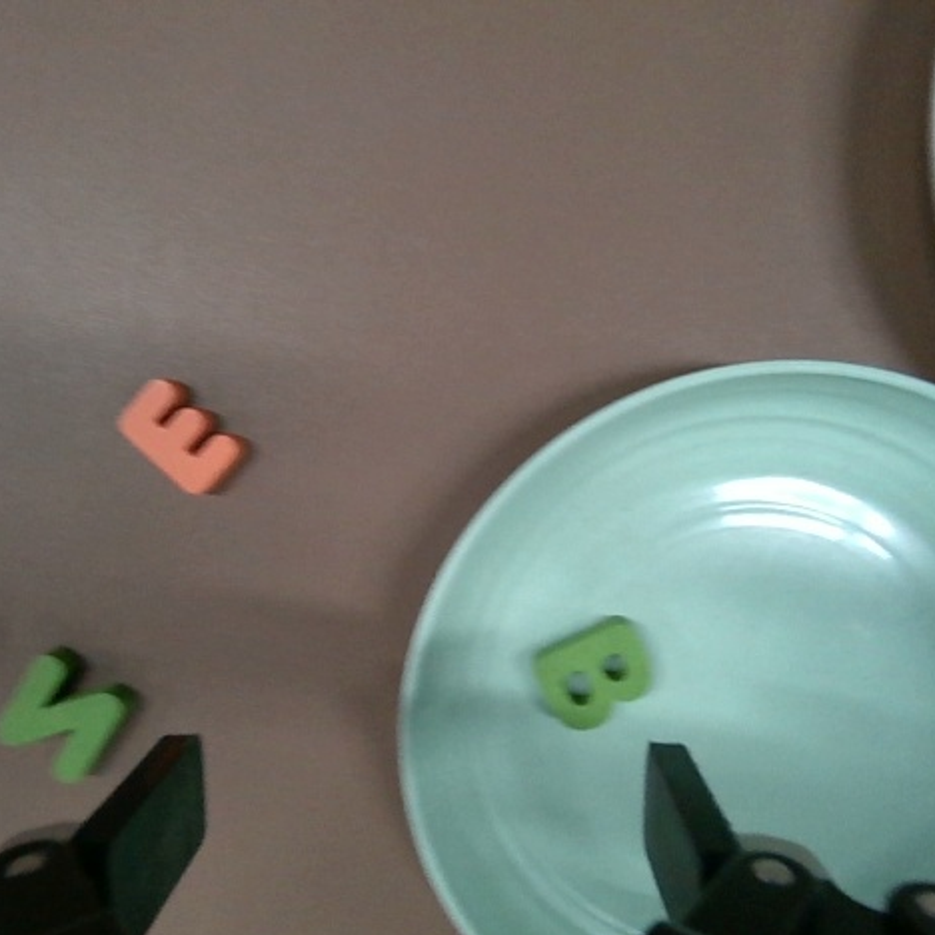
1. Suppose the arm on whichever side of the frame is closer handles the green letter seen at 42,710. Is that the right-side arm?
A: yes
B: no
B
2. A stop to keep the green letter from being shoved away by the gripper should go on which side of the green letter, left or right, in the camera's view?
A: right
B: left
B
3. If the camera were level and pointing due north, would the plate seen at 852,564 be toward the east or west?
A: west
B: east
B
